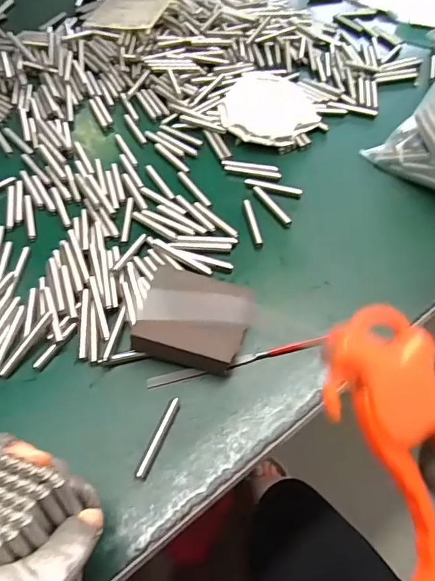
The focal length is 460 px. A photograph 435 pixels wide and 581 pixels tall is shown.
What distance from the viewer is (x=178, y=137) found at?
0.526 meters

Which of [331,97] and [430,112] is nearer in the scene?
[430,112]

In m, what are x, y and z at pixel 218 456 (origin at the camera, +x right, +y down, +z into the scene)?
(0.001, 0.114, 0.316)

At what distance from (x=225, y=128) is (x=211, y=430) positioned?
336mm

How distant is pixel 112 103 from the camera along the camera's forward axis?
567mm

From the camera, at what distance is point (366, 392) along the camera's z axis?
22.3 centimetres

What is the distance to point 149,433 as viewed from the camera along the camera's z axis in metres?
0.324

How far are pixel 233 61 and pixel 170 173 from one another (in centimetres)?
24.2

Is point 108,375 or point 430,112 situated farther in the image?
point 430,112

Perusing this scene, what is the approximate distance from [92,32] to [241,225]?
1.361ft

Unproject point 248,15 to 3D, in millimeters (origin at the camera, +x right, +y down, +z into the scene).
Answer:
(44, -392, 656)

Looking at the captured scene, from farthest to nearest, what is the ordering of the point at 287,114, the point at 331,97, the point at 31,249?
the point at 331,97 > the point at 287,114 > the point at 31,249

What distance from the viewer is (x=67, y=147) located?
0.502m

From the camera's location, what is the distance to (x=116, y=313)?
37.5 centimetres

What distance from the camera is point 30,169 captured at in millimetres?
488

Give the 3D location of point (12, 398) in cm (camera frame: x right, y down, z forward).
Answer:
(-15.4, 8.1, 34.6)

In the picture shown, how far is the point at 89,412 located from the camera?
0.339m

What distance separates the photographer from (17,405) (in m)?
0.344

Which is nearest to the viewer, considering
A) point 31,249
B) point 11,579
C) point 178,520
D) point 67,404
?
point 11,579

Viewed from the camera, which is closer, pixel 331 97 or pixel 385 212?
pixel 385 212

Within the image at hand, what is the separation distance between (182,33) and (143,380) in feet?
1.659

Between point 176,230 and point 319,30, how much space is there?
45.2cm

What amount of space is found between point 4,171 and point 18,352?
230 millimetres
